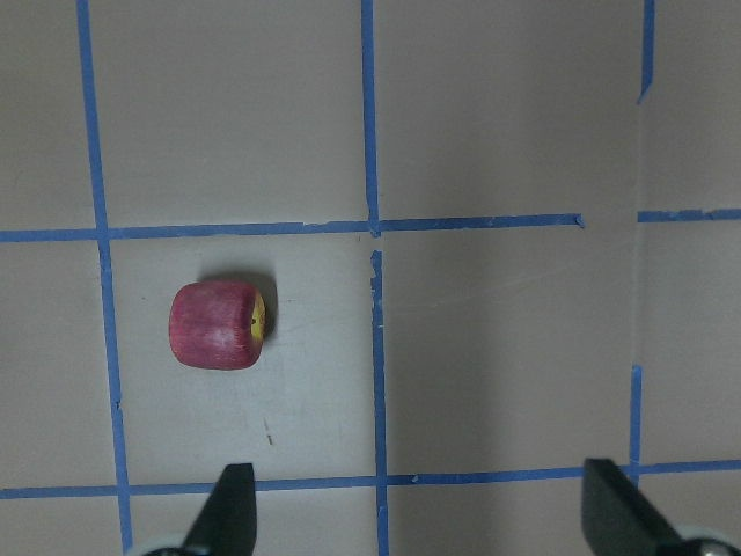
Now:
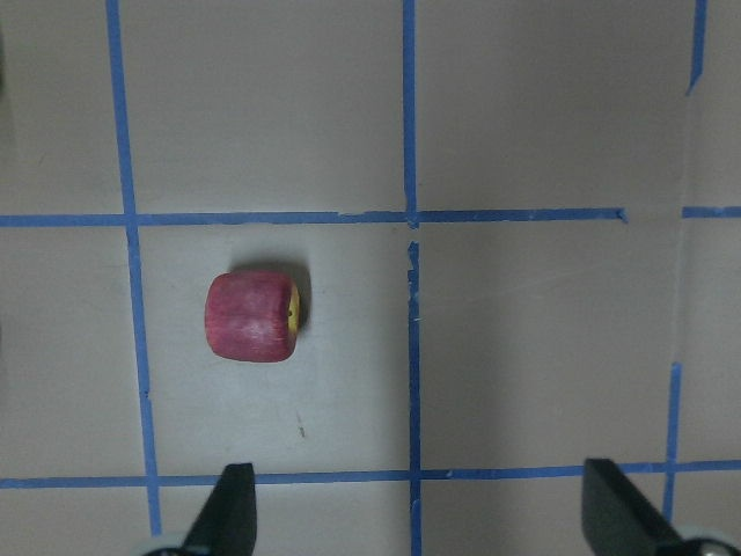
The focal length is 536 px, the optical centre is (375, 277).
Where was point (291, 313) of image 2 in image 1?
[254, 321]
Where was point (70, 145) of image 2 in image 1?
[42, 162]
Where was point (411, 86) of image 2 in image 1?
[369, 101]
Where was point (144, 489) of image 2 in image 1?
[115, 498]
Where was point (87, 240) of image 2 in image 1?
[59, 253]
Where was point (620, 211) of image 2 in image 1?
[576, 217]
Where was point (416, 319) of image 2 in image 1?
[380, 326]
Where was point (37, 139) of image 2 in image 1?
[11, 157]
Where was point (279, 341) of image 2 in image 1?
[241, 348]
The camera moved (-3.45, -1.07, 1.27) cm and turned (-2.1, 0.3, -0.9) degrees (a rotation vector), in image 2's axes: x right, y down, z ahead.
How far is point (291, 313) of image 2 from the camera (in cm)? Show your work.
Same point in image 1: (254, 321)
Lens distortion: small
Without the rotation = (254, 321) rotated by (2.1, -0.3, 0.9) degrees = (251, 299)
Shift in x = 251 − 291 = -40 px
Pixels from centre = 251 − 375 = -124 px
Depth = (focal length × move right − pixels from centre × move ahead) / shift = (536 × (-3.45) − (-124) × 1.27) / (-40) = (-1849.2 − (-157.48)) / (-40) = -1691.72 / (-40) = 42.3 cm
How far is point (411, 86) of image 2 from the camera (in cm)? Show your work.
Same point in image 1: (369, 101)
Lens distortion: small
Without the rotation = (369, 101) rotated by (2.1, -0.3, 0.9) degrees = (369, 79)
Shift in x = 369 − 411 = -42 px
Pixels from centre = 369 − 375 = -6 px
Depth = (focal length × move right − pixels from centre × move ahead) / shift = (536 × (-3.45) − (-6) × 1.27) / (-42) = (-1849.2 − (-7.62)) / (-42) = -1841.58 / (-42) = 43.8 cm
